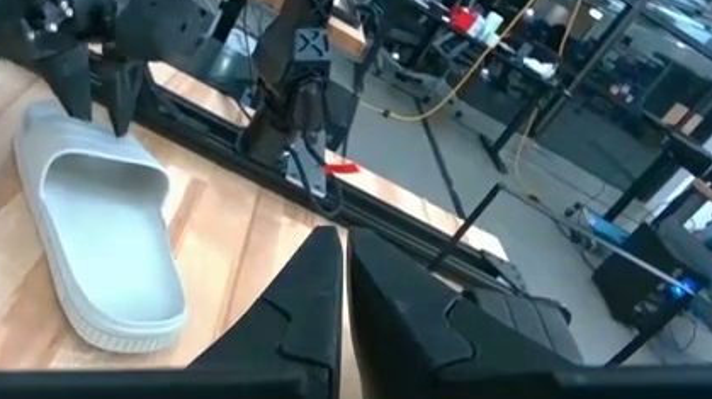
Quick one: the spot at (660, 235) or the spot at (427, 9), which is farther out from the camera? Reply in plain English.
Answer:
The spot at (427, 9) is more distant.
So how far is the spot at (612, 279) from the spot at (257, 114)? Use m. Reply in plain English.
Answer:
About 3.45 m.
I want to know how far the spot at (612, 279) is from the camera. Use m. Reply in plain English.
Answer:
About 3.57 m.
